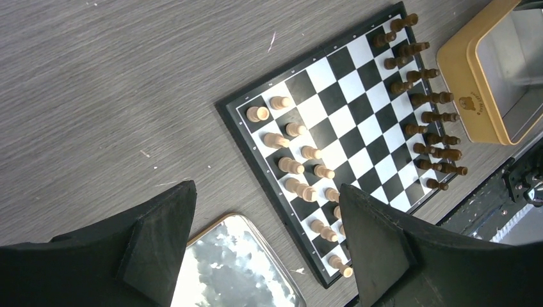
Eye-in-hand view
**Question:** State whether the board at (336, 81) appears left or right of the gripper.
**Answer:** Right

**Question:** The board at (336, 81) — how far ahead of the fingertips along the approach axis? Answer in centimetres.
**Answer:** 20 centimetres

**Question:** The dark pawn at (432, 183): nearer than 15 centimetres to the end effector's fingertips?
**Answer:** No

